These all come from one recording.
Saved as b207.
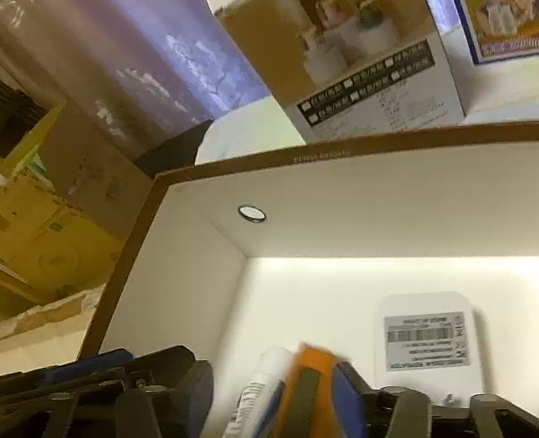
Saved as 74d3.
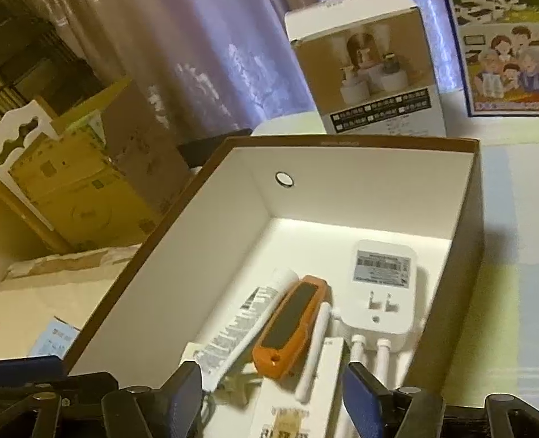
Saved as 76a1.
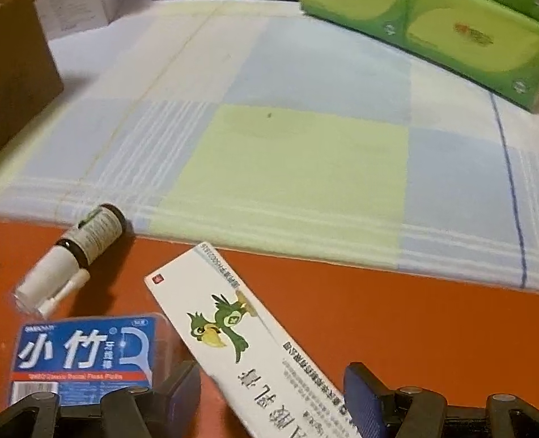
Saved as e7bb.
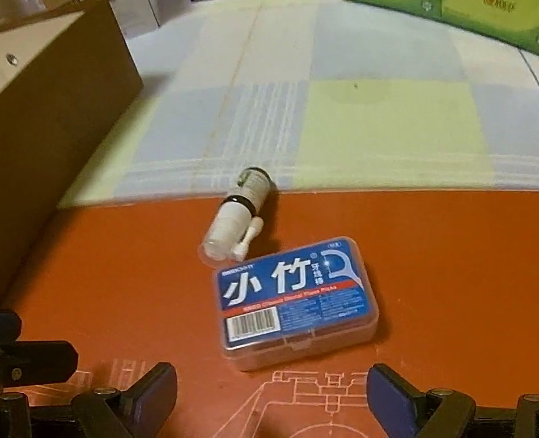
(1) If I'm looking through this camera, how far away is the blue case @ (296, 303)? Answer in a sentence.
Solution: The z-distance from the camera to the blue case @ (296, 303) is 0.214 meters.
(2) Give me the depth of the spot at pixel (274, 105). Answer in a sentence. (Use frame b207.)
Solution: Measured from the camera, the spot at pixel (274, 105) is 0.487 meters away.
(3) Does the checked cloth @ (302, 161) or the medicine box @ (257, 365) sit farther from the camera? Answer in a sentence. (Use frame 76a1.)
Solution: In terms of distance to the camera, between the checked cloth @ (302, 161) and the medicine box @ (257, 365) the larger belongs to the checked cloth.
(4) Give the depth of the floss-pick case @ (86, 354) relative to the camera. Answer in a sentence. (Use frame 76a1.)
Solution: Along the camera's viewing axis, the floss-pick case @ (86, 354) is 0.171 meters out.
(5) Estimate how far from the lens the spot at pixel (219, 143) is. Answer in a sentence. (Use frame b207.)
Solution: From the lens, the spot at pixel (219, 143) is about 0.506 meters away.
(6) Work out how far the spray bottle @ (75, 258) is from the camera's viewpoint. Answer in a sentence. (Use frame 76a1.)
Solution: Relative to the camera, the spray bottle @ (75, 258) sits at a depth of 0.211 meters.
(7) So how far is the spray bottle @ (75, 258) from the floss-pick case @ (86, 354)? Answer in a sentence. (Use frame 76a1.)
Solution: The distance of the spray bottle @ (75, 258) from the floss-pick case @ (86, 354) is about 0.061 meters.
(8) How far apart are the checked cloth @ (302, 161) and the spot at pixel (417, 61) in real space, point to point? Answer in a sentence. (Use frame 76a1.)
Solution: The direct distance between the checked cloth @ (302, 161) and the spot at pixel (417, 61) works out to 0.176 meters.
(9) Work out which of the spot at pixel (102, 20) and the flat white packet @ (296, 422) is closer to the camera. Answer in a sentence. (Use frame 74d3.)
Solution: When the spot at pixel (102, 20) and the flat white packet @ (296, 422) are compared by distance to the camera, the closer is the flat white packet @ (296, 422).
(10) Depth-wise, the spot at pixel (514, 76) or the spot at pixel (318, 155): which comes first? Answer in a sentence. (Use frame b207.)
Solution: When the spot at pixel (514, 76) and the spot at pixel (318, 155) are compared by distance to the camera, the closer is the spot at pixel (318, 155).
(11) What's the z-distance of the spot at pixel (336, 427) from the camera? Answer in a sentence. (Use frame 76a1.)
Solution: The distance from the camera to the spot at pixel (336, 427) is 0.148 meters.
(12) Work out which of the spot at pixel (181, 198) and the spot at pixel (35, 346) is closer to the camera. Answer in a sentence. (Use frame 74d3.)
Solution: Out of the spot at pixel (181, 198) and the spot at pixel (35, 346), closest to the camera is the spot at pixel (181, 198).
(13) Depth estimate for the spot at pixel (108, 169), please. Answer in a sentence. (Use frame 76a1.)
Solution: Along the camera's viewing axis, the spot at pixel (108, 169) is 0.295 meters out.
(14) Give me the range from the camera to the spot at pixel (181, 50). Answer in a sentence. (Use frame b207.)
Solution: The spot at pixel (181, 50) lies at roughly 1.351 meters from the camera.
